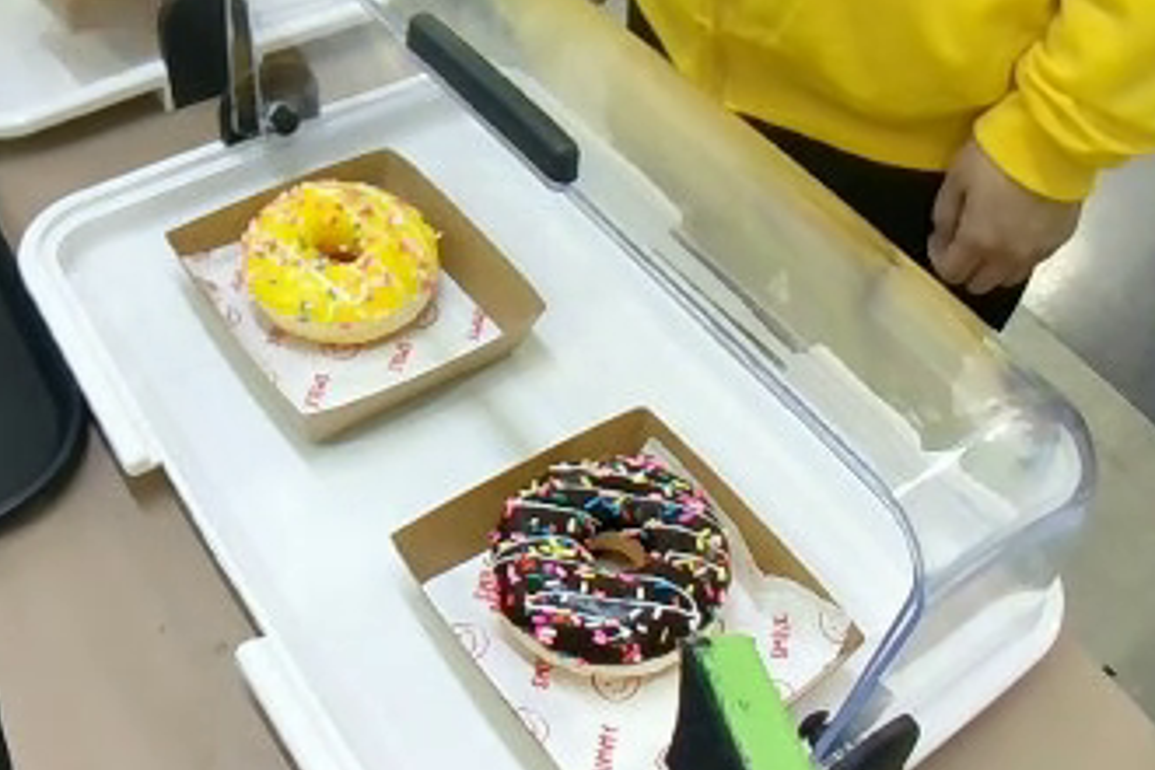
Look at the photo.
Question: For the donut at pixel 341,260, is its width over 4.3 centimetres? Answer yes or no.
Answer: Yes

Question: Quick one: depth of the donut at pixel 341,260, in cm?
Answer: About 60.1 centimetres

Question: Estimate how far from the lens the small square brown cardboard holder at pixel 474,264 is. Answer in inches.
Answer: About 23.8 inches

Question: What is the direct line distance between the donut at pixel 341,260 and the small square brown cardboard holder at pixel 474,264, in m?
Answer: About 0.063 metres

